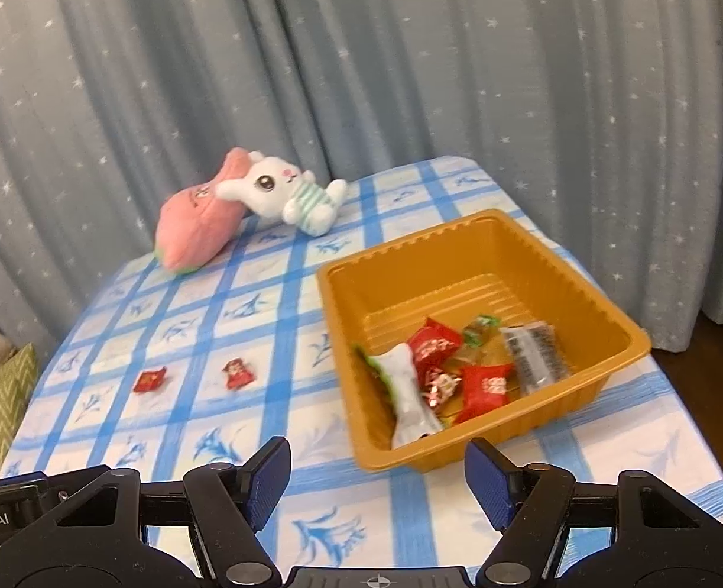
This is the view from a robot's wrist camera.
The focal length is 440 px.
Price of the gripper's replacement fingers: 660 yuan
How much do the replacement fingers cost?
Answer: 660 yuan
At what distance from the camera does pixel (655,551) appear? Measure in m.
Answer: 0.050 meters.
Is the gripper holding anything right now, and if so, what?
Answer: No, it's holding nothing.
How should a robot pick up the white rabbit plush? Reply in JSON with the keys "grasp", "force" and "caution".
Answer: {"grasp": "close the jaws around the middle of the body", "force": "gentle, since it is soft and squashes easily", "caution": "avoid pulling it by the ears and avoid dragging the pink plush beside it"}
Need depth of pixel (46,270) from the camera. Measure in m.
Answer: 0.943 meters.
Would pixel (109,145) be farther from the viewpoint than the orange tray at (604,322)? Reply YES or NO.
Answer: YES.
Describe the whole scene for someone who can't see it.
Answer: A table with a blue and white patterned cloth stands in front of grey-blue curtains dotted with small stars. A container with several small wrapped packets sits on the right side, and two more small red packets lie on the cloth to the left. Two soft toys, one pink and one white, rest together near the back, and a black two-fingered gripper shows at the bottom.
